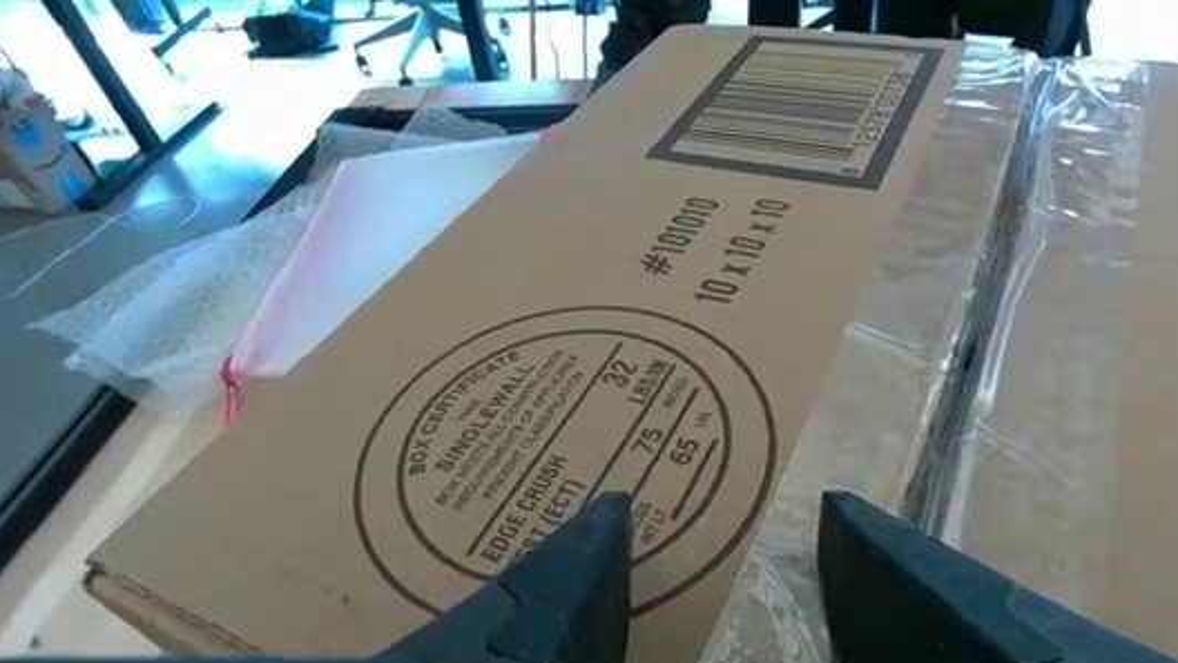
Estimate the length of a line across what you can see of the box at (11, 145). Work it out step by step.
Actual span: about 35.0 cm
Endpoints: (11, 101), (11, 208)
Apparent span = 208 - 101 = 107 px
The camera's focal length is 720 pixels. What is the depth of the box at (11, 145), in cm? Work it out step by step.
Distance from the camera = focal length * actual span / apparent span = 720 * 35.0 / 107 = 235.5 cm
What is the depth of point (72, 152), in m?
2.398
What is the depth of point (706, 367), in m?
0.146
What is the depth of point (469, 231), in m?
0.188
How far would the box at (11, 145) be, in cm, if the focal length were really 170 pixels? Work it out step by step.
Distance from the camera = focal length * actual span / apparent span = 170 * 35.0 / 107 = 55.6 cm
